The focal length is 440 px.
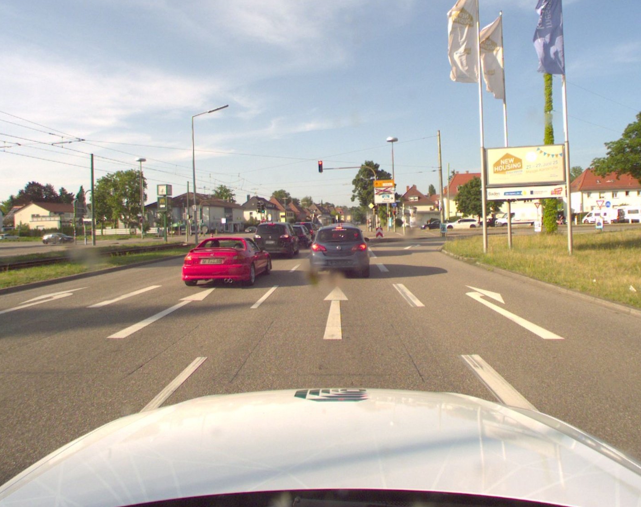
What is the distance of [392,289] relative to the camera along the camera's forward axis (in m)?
10.2

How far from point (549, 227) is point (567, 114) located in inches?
641

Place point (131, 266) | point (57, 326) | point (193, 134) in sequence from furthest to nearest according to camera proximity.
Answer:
point (193, 134) → point (131, 266) → point (57, 326)

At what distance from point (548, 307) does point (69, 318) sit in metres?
8.19

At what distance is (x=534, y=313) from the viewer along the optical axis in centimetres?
732

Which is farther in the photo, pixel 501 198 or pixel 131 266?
pixel 501 198

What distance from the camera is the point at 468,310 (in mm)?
7535

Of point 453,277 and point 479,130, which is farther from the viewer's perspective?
point 479,130

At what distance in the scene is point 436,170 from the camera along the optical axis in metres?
40.6

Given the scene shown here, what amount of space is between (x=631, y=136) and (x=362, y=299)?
58.1 metres

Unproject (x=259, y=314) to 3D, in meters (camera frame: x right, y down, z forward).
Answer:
(-1.03, 1.00, 7.56)

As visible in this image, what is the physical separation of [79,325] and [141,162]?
63.7 metres

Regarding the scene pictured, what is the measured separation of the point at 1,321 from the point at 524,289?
1014 cm

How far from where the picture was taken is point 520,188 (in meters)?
17.5

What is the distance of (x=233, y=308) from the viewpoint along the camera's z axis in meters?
8.16

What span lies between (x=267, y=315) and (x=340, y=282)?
13.3 ft

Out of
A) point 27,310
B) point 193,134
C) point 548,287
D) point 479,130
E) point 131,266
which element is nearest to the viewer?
point 27,310

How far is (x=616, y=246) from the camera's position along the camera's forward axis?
770 inches

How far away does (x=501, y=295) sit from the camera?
9148 mm

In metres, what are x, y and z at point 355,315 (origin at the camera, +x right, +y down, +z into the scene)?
(0.59, 1.01, 7.33)

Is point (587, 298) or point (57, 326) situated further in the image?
point (587, 298)

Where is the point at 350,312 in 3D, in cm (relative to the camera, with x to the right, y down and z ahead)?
(50, 97, 745)

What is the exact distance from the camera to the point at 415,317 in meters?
7.15
